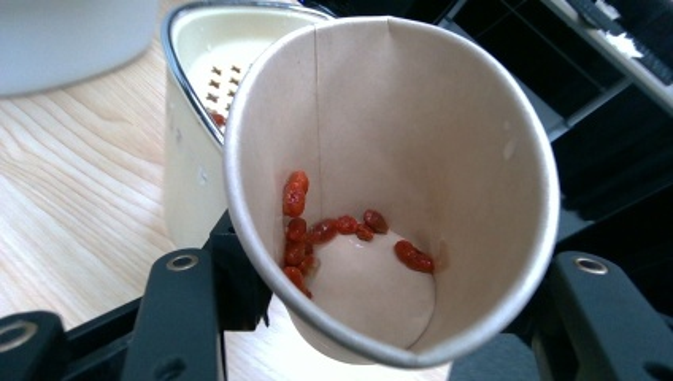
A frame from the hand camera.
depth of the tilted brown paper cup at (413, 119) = 11.3 cm
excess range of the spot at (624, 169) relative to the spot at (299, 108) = 152.7 cm
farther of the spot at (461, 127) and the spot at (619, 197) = The spot at (619, 197)
